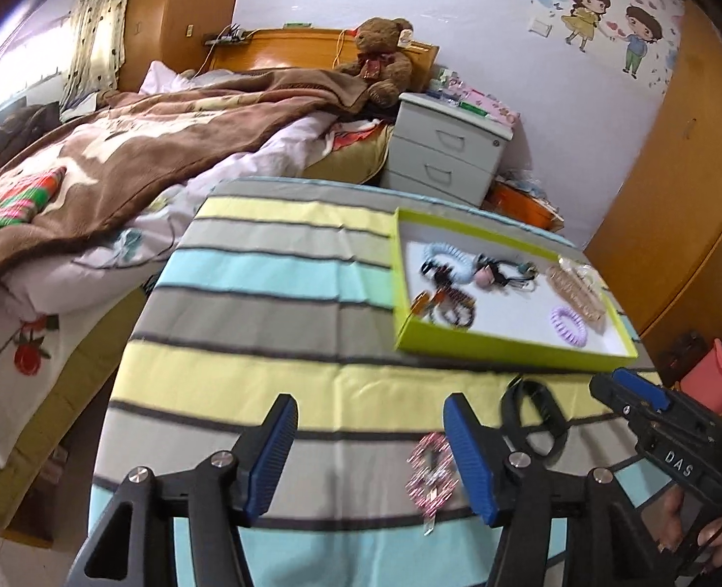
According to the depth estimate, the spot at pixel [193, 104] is 84.6 cm from the camera.
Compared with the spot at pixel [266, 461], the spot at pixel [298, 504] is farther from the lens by 4.8 cm.
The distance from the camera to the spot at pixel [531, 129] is 108.9 cm.
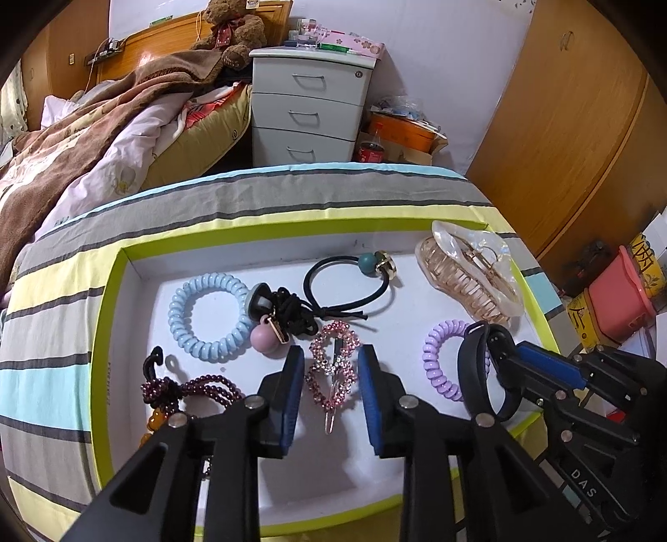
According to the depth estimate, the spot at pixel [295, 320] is 13.2 cm from the camera.
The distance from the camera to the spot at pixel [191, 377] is 11.6 cm.
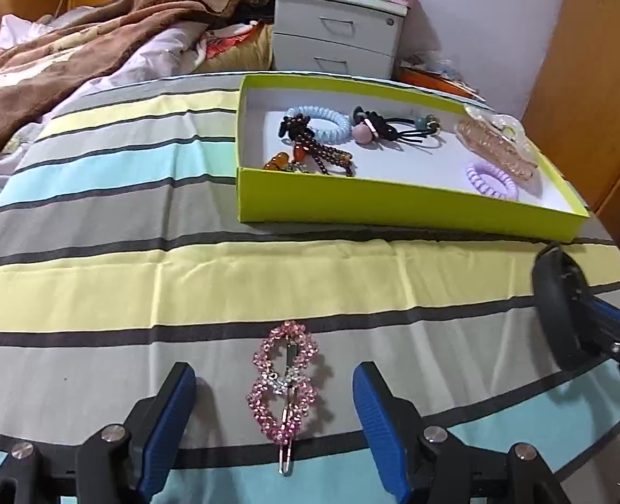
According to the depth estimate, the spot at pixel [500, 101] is 118.4 cm from the camera.
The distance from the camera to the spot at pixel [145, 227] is 16.1 cm.
